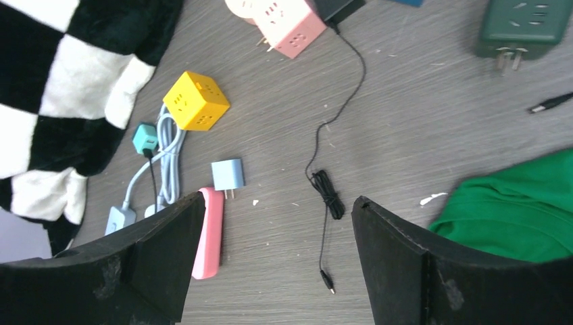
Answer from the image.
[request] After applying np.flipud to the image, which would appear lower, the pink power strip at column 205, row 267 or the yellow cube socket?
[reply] the yellow cube socket
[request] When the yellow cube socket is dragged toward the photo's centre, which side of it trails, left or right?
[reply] left
